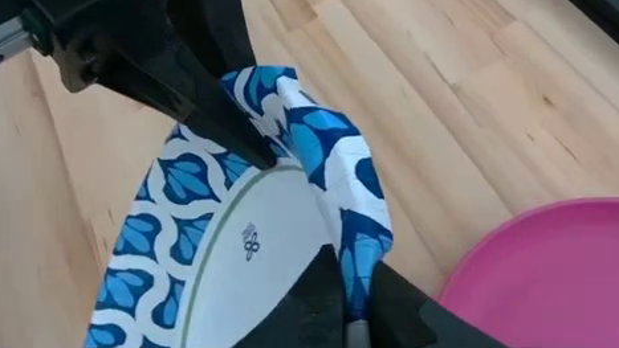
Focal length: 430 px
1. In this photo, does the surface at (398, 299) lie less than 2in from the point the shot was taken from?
Nope.
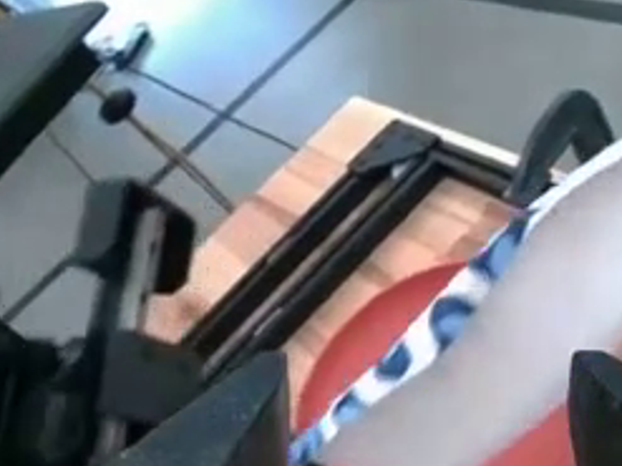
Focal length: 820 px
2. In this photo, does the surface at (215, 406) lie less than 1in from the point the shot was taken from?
Nope.
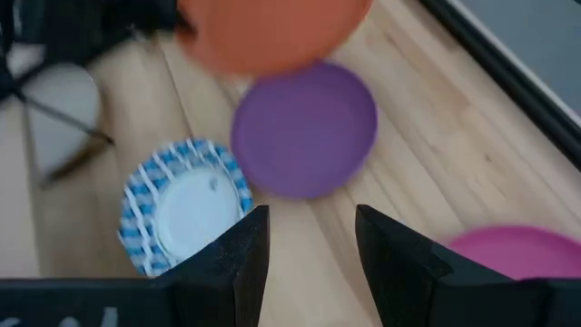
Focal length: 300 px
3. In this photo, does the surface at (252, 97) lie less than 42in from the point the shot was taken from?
Yep.
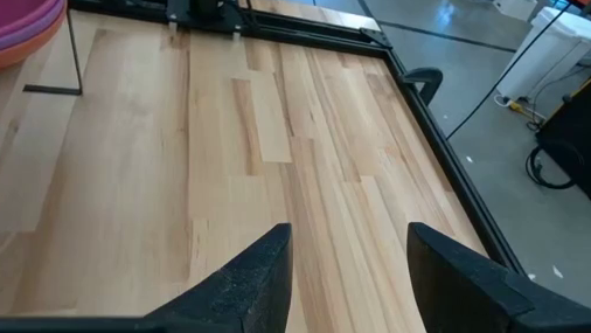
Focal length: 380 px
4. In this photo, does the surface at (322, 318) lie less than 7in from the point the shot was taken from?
Nope.
